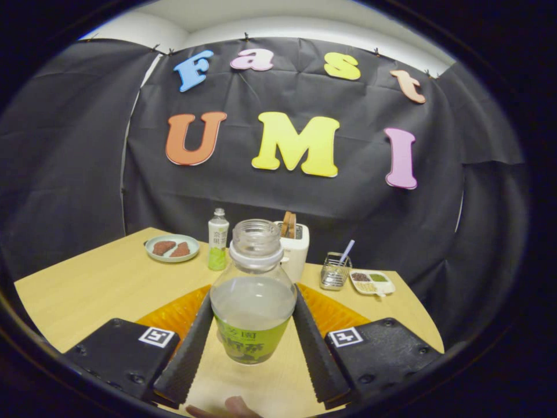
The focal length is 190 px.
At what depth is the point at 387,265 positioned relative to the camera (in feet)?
2.250

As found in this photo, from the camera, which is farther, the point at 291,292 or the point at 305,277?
the point at 305,277

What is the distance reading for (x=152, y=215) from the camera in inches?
30.69

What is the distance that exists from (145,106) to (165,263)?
3.240 feet

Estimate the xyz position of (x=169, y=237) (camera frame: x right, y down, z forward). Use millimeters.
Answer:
(-426, 130, 640)

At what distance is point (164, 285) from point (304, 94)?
2.949ft

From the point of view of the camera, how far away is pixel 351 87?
589 mm

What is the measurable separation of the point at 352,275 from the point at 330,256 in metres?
0.119

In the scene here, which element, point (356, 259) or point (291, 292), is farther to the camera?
point (356, 259)

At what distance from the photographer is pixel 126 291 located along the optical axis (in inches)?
11.57

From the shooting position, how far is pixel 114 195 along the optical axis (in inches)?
27.80

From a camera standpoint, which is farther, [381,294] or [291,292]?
[381,294]

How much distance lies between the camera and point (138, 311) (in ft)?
0.814

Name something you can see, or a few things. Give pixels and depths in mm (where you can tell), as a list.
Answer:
- green label [253,339]: 99 mm
- pale wooden table [99,290]
- wire basket [334,270]
- white divided tray [372,282]: 525 mm
- small white-and-green capped bottle [218,239]: 501 mm

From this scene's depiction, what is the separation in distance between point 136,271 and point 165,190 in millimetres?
490

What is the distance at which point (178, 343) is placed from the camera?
57mm

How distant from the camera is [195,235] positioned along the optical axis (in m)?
0.759

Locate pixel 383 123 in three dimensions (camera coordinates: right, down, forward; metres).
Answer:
(0.448, -0.400, 0.604)
